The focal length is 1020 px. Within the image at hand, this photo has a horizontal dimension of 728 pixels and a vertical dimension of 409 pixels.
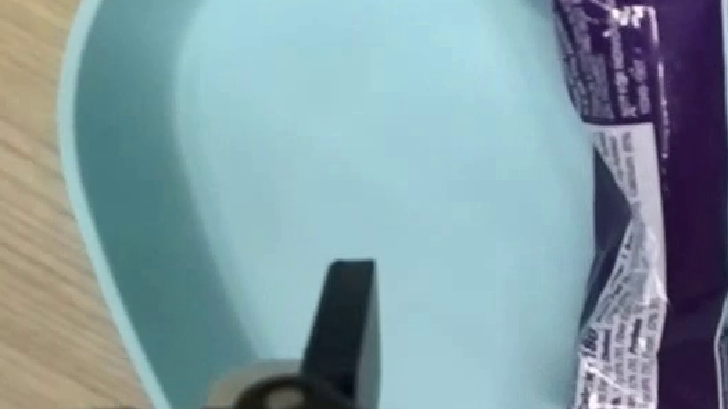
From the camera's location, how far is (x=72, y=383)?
10.55 inches

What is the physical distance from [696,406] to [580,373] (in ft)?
0.089

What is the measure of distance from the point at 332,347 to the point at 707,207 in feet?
0.364

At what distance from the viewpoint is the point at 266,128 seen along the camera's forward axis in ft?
0.792

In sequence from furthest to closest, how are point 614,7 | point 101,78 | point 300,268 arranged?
1. point 300,268
2. point 101,78
3. point 614,7

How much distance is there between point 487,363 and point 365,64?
0.079 m

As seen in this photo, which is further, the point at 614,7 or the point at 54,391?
the point at 54,391

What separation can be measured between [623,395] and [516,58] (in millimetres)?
81

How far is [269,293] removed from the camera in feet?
0.827

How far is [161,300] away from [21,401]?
0.195 feet

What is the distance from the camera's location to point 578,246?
239 millimetres

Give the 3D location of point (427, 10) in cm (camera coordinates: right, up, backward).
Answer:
(1.5, 4.4, -22.9)

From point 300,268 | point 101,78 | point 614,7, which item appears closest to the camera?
point 614,7

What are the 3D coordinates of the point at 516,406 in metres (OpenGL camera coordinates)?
(0.038, -0.051, -0.252)

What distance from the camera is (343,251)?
0.247 metres

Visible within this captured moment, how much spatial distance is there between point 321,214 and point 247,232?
1.9 centimetres

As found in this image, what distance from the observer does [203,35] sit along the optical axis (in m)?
0.237

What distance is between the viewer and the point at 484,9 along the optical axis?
0.228 meters

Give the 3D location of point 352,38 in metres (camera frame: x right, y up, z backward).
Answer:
(-0.002, 0.038, -0.233)

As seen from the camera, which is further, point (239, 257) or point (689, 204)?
point (239, 257)

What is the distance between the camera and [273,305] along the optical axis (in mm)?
253

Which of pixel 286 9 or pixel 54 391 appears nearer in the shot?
pixel 286 9

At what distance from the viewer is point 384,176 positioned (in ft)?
0.791
